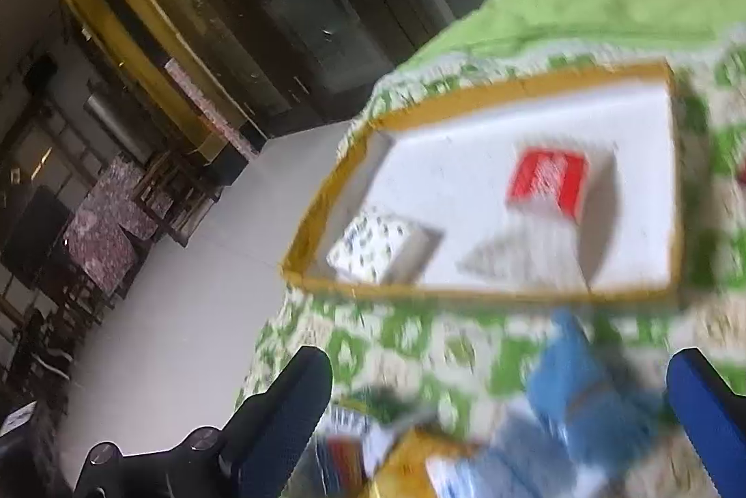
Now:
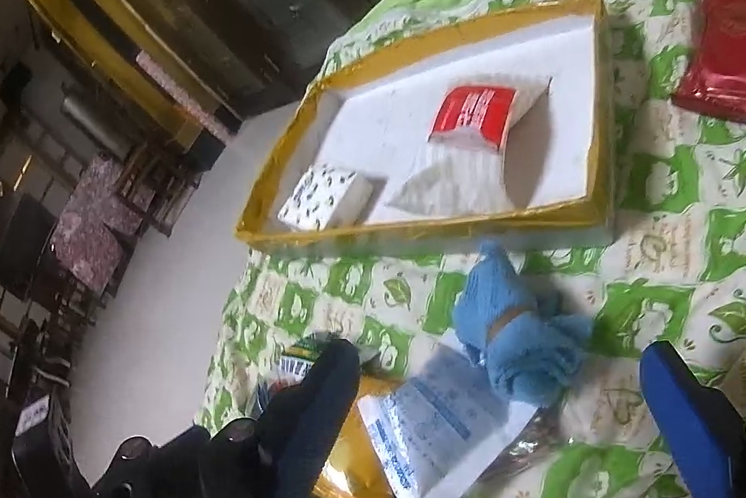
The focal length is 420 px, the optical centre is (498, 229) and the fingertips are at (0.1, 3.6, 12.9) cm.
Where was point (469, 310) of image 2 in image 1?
[546, 382]
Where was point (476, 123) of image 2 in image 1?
[552, 193]
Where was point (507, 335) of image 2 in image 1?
[586, 410]
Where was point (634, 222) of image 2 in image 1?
[699, 297]
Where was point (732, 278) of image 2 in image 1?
out of view
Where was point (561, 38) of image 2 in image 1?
[626, 105]
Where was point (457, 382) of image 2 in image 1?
[532, 450]
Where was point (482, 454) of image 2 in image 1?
out of view
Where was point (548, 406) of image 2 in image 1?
[616, 472]
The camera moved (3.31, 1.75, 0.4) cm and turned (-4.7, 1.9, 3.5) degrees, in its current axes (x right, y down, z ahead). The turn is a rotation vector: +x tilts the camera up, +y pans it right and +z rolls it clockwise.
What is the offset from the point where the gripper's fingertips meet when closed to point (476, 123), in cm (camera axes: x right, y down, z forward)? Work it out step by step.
Same point in image 1: (552, 193)
Lens distortion: small
With the camera's turn undone = (552, 193) rotated by (4.7, -1.9, -3.5) degrees = (535, 155)
Disparity in x = 535 − 476 = 59 px
Pixels from centre = 535 − 498 = 37 px
Depth = (focal length × move right − pixels from centre × move ahead) ÷ disparity = (420 × 3.31 − 37 × 0.4) ÷ 59 = (1390.2 − 14.8) ÷ 59 = 1375.4 ÷ 59 = 23.3 cm
Right of the camera = (x − centre x) × depth ÷ focal length = (476 − 498) × 23.3 ÷ 420 = -1.2 cm
Down from the camera = (y − centre y) × depth ÷ focal length = (123 − 229) × 23.3 ÷ 420 = -5.9 cm
Offset = (right, down, depth) − fingertips = (-1.2, -5.9, 23.3) − (0.1, 3.6, 12.9) = (-1.3, -9.5, 10.4) cm
Is that point where the fingertips would close? no
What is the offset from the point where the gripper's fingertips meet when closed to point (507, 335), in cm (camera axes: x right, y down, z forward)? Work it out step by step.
Same point in image 1: (586, 410)
Lens distortion: too large to triangulate
Depth by eye ≈ 16.3 cm
Right of the camera = (x − centre x) × depth ÷ focal length = (507 − 498) × 16.3 ÷ 420 = 0.3 cm
Down from the camera = (y − centre y) × depth ÷ focal length = (335 − 229) × 16.3 ÷ 420 = 4.1 cm
Offset = (right, down, depth) − fingertips = (0.3, 4.1, 16.3) − (0.1, 3.6, 12.9) = (0.2, 0.5, 3.4) cm
Is that point where the fingertips would close? no
